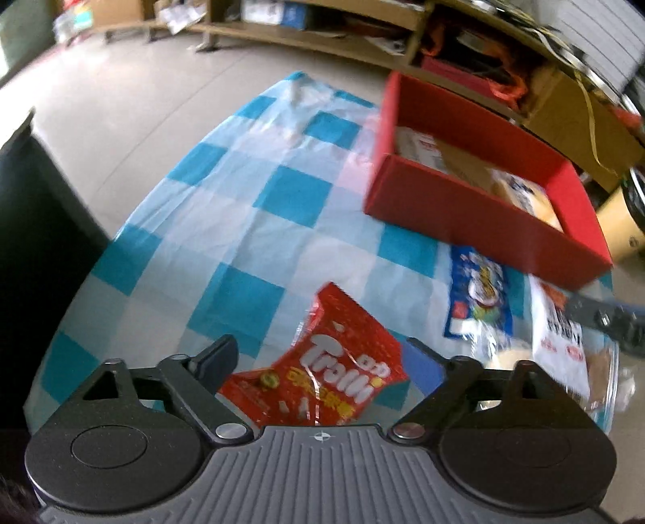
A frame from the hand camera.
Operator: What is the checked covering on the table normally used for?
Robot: It is normally used to protect or decorate the surface of a table.
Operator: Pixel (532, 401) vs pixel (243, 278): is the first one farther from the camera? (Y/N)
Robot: N
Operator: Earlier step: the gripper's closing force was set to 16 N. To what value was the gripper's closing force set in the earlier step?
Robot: 16 N
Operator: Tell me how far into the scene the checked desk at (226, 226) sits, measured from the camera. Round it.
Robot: 23 centimeters
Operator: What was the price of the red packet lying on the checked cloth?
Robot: It cannot be determined from the photo.
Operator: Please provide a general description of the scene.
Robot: A table covered with a blue and white checked cloth holds an open box and several packaged items, with part of a dark gripper visible in the foreground. Behind the table are a pale tiled floor and wooden shelving holding assorted objects.
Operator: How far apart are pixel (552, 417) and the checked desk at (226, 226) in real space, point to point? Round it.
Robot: 24 centimeters
